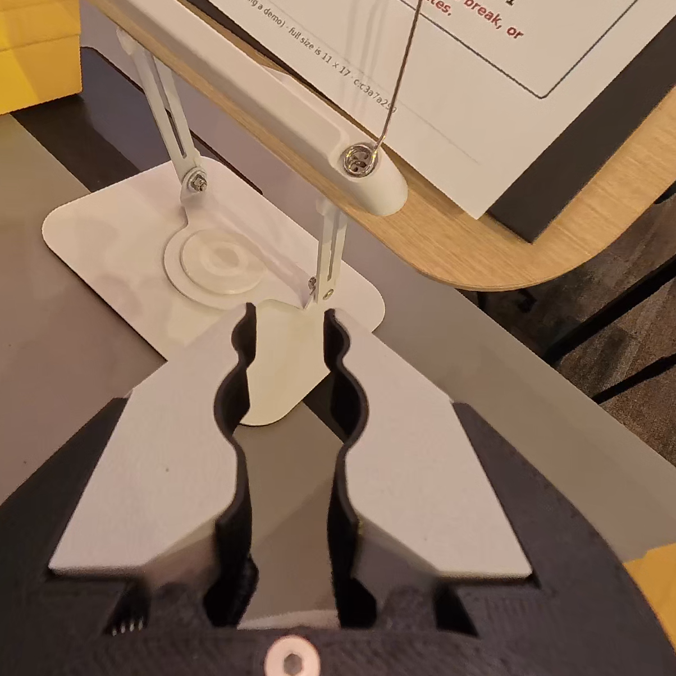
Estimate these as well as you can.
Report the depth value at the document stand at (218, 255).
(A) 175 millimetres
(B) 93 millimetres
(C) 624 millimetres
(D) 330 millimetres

D

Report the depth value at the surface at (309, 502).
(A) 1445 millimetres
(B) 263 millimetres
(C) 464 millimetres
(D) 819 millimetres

B

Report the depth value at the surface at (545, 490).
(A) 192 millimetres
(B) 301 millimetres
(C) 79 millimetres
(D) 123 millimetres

C

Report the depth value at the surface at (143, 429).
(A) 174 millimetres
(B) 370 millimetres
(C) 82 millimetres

C

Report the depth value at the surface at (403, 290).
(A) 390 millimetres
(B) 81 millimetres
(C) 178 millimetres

A

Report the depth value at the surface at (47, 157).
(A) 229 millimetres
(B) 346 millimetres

B

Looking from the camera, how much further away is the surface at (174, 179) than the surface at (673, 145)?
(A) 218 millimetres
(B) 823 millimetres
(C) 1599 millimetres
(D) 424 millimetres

A

